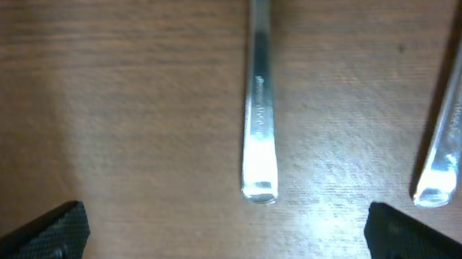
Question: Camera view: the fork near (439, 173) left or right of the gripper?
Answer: The fork near (439, 173)? right.

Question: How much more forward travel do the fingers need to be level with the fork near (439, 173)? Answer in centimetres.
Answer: Around 5.4 cm forward.

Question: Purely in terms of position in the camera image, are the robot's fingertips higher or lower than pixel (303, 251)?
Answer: In the camera image, the robot's fingertips appear higher than pixel (303, 251).

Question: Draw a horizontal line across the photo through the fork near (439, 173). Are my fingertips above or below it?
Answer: The fingertips appear below the fork near (439, 173) in the photo.

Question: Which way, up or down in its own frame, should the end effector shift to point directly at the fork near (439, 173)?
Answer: Shift down.

